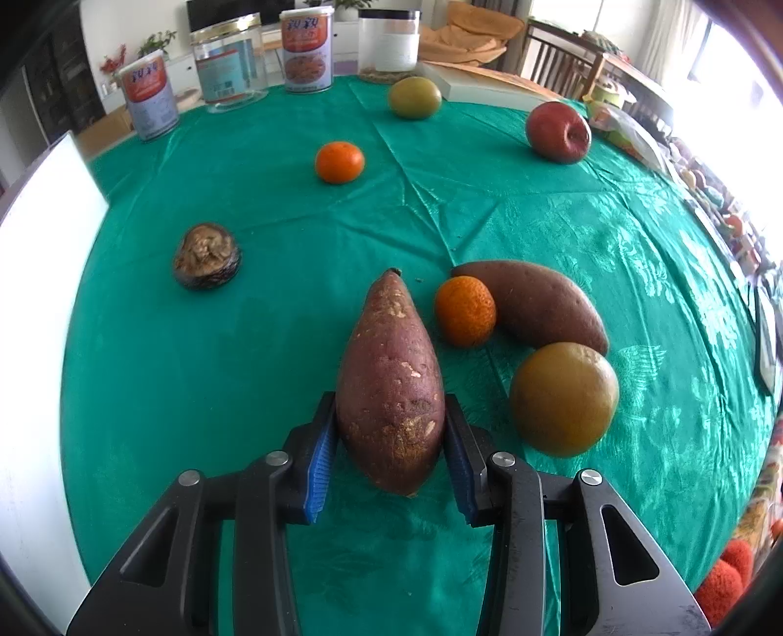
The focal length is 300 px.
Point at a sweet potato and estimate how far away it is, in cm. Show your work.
Position in the image: (390, 385)
Edges: (337, 381), (442, 381)
Size in the image = 442 - 337 = 105 px
True size ≈ 3.6 cm
Depth = focal length * true size / size in the image = 300 * 3.6 / 105 = 10.3 cm
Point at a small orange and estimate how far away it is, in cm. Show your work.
Position in the image: (466, 314)
Edges: (456, 276), (474, 346)
Size in the image = sqrt((474 - 456)^2 + (346 - 276)^2) = 72 px
True size ≈ 3.1 cm
Depth = focal length * true size / size in the image = 300 * 3.1 / 72 = 12.9 cm
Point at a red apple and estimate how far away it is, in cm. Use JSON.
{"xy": [558, 133], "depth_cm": 20.7}
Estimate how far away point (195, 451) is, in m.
0.111
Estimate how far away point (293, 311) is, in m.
0.147
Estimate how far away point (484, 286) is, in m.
0.127
